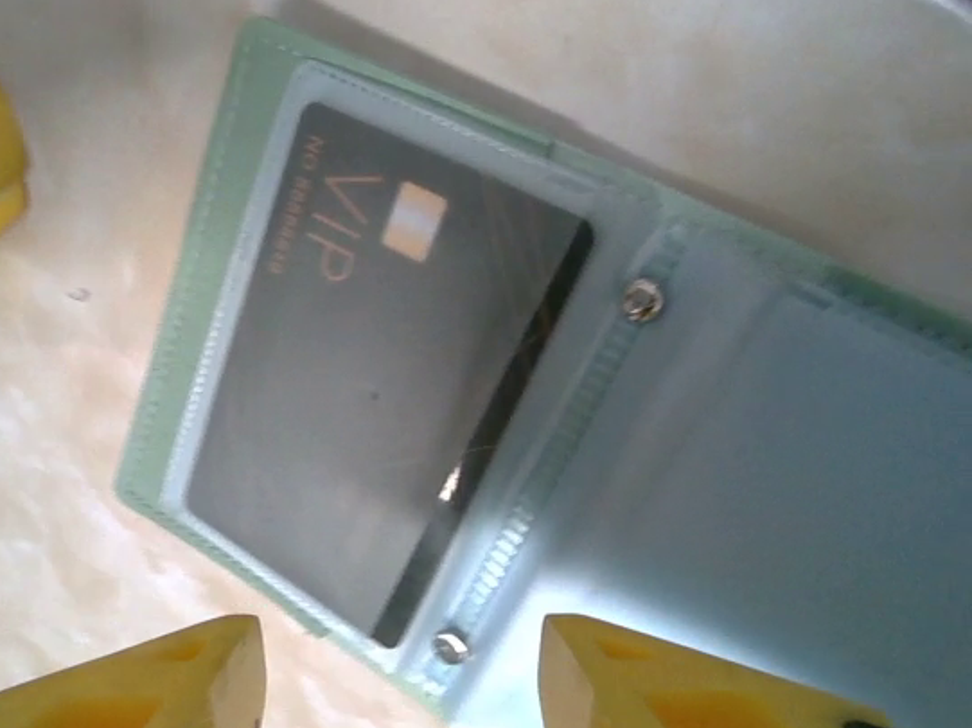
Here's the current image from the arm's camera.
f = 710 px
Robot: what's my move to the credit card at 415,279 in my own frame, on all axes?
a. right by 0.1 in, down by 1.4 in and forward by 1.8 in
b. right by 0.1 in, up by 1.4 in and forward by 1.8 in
b
